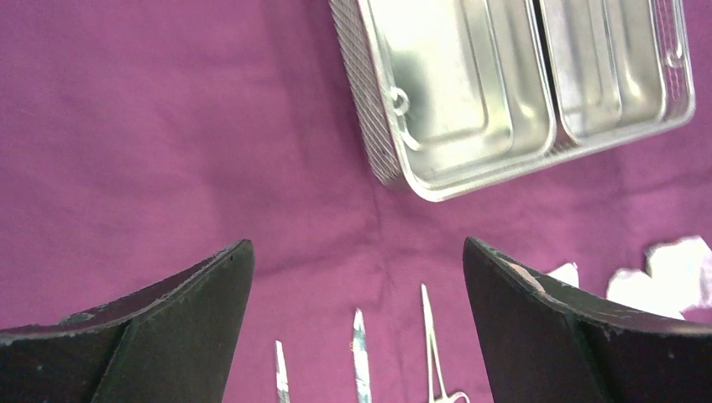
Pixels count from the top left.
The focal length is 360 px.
Prompt: For the log: distance between the point at (383, 75) and the point at (406, 246) (cm)? A rough figure will do.
Response: 15

Prompt: For the log: distance between the point at (297, 107) and the point at (79, 253) (cm)? A rough figure will do.
Response: 18

Prompt: For the log: distance between the point at (490, 349) and the point at (458, 256) (cm)? A rough figure will do.
Response: 23

Prompt: Which object, the point at (79, 253) or the point at (548, 36), has more distance to the camera?
Response: point at (548, 36)

Prompt: Estimate the camera's range to the point at (490, 349). Report lengths in cm. A rough figure will do.
Response: 12

Prompt: Find the depth of the point at (458, 256). Report lengths in cm. A rough figure will do.
Response: 34

Prompt: Where along the depth axis is the point at (297, 107), counting from the camera (cm)? A rough figure will do.
Response: 28

Prompt: Looking at this photo, what's the depth of the point at (383, 75) (cm)? A rough figure will do.
Response: 24

